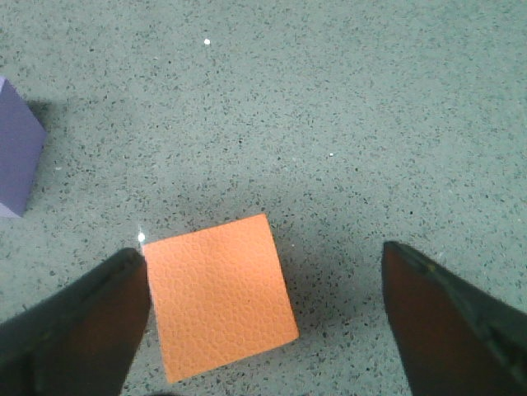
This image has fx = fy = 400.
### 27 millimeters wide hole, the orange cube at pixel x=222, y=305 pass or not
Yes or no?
no

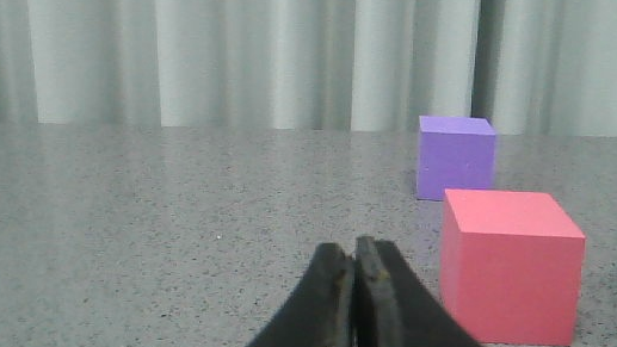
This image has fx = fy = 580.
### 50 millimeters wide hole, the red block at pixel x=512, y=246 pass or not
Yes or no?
no

